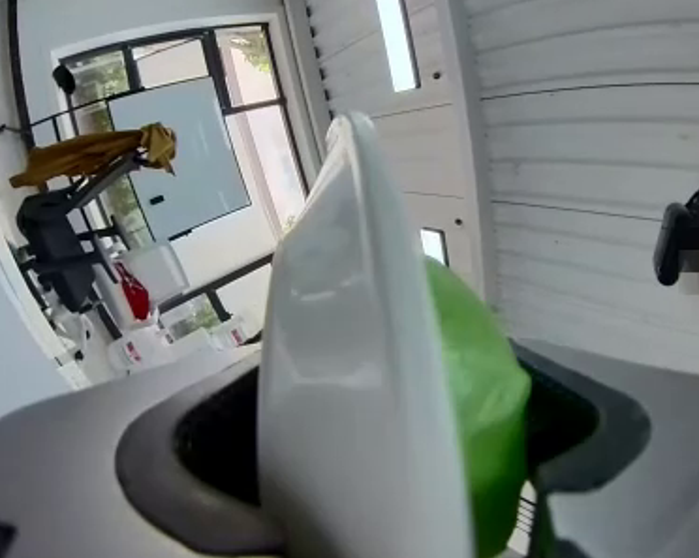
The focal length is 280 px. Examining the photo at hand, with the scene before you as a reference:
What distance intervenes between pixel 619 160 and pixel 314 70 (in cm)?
287.6

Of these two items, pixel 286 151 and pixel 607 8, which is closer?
pixel 607 8

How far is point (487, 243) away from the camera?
1.921 meters

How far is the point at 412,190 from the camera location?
2.414 m

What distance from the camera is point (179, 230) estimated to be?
7.159 ft

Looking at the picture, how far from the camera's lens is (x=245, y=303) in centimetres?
341.3

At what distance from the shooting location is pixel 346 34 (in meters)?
1.973

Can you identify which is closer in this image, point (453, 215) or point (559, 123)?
point (559, 123)

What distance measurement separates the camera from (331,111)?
2747 mm

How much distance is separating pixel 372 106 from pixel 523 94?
1388 mm

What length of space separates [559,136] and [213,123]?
8.322 feet

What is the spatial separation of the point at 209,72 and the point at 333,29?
4.413 feet

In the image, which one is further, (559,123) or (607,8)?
(559,123)

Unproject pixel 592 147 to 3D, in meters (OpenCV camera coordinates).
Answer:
(1.320, -0.653, 1.093)

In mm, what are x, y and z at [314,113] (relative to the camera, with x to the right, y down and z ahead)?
(-413, -1741, 2695)

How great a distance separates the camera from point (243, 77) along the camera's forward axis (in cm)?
247.8

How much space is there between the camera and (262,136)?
9.401 ft
